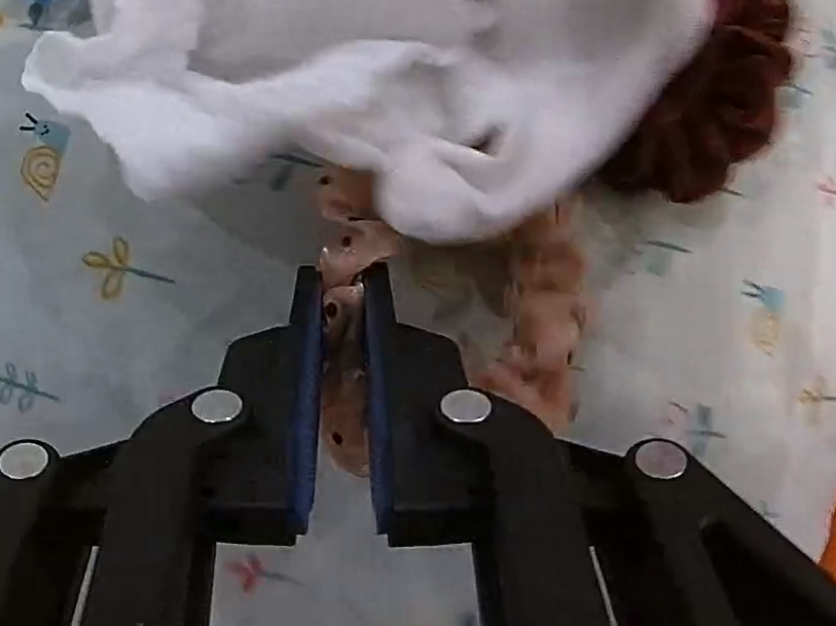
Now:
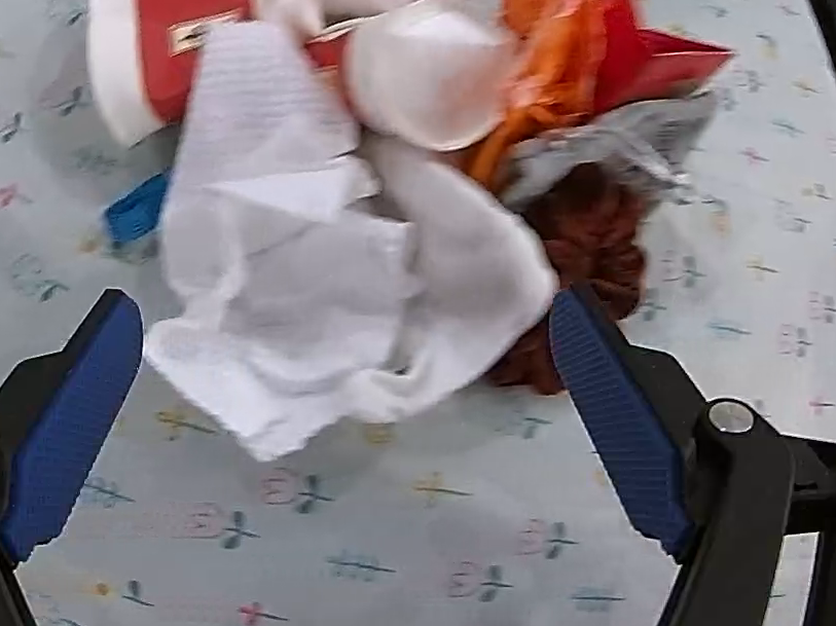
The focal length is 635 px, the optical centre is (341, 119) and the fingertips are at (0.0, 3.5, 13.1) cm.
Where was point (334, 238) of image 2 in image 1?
out of view
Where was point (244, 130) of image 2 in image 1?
out of view
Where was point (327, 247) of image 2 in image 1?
out of view
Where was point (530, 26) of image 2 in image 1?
out of view
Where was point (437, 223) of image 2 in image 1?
out of view
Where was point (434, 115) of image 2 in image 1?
out of view
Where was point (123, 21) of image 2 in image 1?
out of view
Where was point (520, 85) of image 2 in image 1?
out of view
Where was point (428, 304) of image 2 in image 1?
[512, 42]
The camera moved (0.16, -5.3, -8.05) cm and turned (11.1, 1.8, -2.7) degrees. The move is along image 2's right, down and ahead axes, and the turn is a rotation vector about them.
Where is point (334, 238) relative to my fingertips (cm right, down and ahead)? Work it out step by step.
Match in image 1: out of view, so can't triangulate
Depth by eye ≈ 20.1 cm
Right of the camera = (x − centre x) × depth / focal length = (334 − 341) × 20.1 / 635 = -0.2 cm
Down from the camera = (y − centre y) × depth / focal length = (238 − 119) × 20.1 / 635 = 3.8 cm
From the fingertips = (right, down, depth) − fingertips = (-0.2, 3.8, 20.1) − (0.0, 3.5, 13.1) = (-0.2, 0.3, 7.0) cm
Between the fingers? no
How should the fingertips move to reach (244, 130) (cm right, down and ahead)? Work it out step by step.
Match in image 1: out of view, so can't triangulate
Depth by eye ≈ 20.6 cm
Right of the camera = (x − centre x) × depth / focal length = (244 − 341) × 20.6 / 635 = -3.1 cm
Down from the camera = (y − centre y) × depth / focal length = (130 − 119) × 20.6 / 635 = 0.4 cm
From the fingertips = (right, down, depth) − fingertips = (-3.1, 0.4, 20.6) − (0.0, 3.5, 13.1) = (-3.1, -3.1, 7.5) cm
Between the fingers? no
